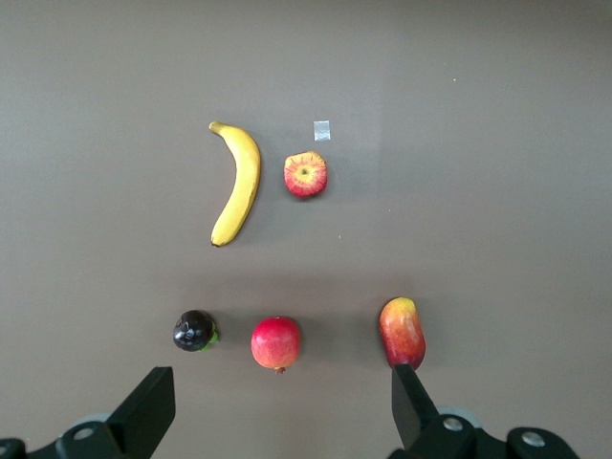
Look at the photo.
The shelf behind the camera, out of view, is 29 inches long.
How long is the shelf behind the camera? 29 inches
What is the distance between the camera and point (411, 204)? 58.2 cm
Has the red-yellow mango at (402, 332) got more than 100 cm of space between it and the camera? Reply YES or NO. NO
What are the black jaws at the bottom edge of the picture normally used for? They are used to grip and pick up objects.
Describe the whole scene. Several pieces of produce are spread out on a plain gray surface, seen from above. Two lie toward the top and three form a rough row lower down, with a small piece of tape-like material near the top. Black gripper jaws reach in from the bottom corners.
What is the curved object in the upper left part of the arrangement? A yellow banana
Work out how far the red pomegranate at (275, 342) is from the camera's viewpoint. 54.4 cm
